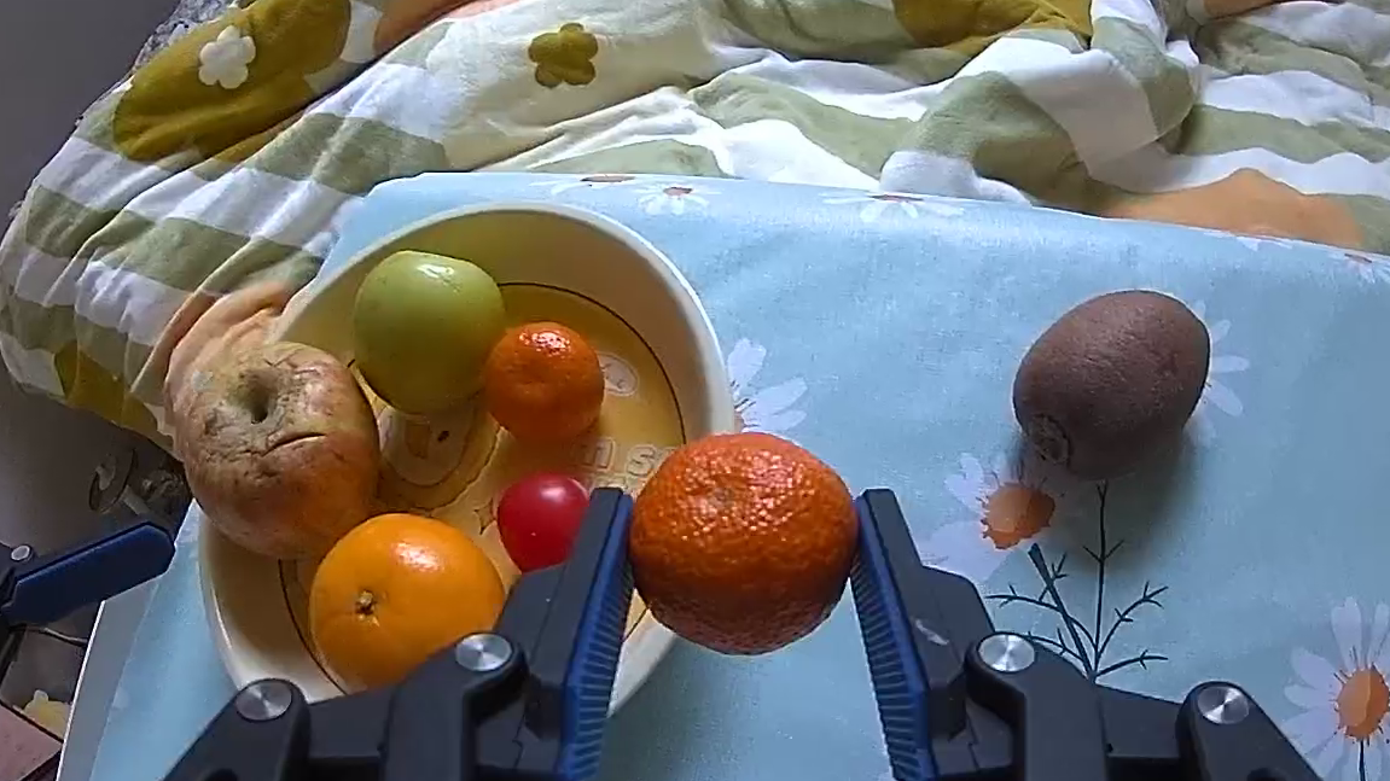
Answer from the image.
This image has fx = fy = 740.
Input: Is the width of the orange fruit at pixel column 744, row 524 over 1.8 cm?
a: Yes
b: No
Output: a
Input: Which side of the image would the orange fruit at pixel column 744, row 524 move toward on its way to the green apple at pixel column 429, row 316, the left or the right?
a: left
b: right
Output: a
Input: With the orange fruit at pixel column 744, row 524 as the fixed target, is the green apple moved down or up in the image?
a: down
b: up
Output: a
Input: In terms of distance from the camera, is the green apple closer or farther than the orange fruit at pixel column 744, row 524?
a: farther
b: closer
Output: a
